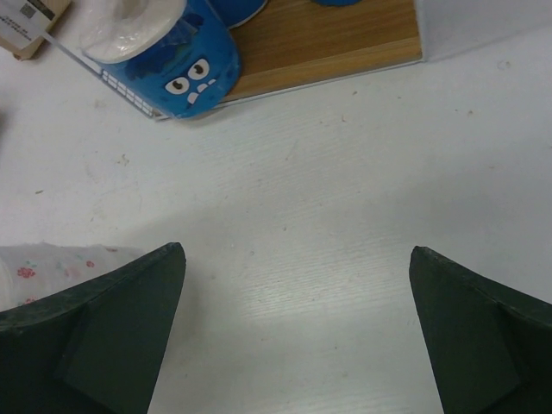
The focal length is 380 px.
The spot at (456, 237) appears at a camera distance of 11 inches.
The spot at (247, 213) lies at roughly 14 inches from the camera.
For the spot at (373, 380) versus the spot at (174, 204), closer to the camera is the spot at (373, 380).
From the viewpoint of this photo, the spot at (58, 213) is 18 inches away.
